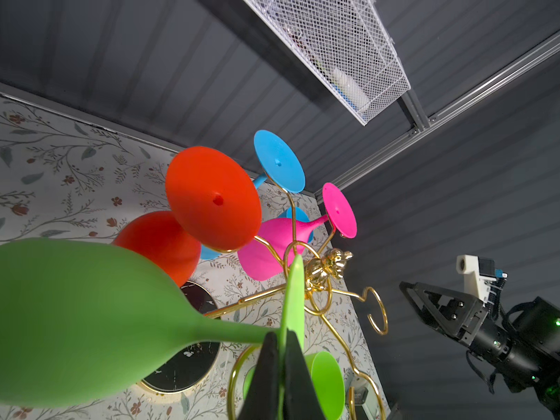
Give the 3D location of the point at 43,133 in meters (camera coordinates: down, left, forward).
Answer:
(-0.115, 0.382, 0.379)

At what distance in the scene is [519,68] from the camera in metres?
0.655

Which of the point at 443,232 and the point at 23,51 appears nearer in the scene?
the point at 23,51

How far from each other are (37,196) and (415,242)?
923 mm

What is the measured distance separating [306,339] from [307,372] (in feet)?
1.931

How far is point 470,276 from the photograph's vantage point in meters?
0.416

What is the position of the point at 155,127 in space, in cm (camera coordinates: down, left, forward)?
(-17.7, 28.6, 54.0)

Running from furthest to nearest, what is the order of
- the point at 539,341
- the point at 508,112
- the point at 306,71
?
the point at 508,112 > the point at 306,71 > the point at 539,341

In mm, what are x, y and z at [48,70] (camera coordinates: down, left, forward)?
(-218, 386, 391)

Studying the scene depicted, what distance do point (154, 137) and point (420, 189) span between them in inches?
31.95

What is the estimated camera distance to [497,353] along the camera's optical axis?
1.214 ft

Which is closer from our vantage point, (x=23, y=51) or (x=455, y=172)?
(x=23, y=51)

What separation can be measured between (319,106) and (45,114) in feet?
1.818

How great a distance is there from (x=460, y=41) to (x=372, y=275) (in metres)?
0.675

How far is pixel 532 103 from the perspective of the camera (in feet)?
2.101

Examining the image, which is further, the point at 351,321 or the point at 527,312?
the point at 351,321

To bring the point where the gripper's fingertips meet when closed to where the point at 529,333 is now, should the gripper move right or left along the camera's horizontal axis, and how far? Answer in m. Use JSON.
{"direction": "right", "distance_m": 0.384}

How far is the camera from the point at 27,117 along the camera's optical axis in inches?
14.67

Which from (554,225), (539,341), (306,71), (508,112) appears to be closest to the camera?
(539,341)

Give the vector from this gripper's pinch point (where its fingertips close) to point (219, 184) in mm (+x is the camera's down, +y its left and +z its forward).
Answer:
(-68, 43, 79)

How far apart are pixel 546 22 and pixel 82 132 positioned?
3.463 feet

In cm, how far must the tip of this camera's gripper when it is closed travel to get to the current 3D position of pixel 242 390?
42.4

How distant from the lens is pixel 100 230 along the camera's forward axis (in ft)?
1.240

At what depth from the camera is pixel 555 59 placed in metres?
0.623

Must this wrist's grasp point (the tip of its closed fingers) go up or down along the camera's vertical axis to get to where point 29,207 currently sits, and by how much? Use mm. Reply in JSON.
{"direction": "up", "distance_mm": 55}

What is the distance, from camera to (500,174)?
662 millimetres

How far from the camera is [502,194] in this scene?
0.654 metres
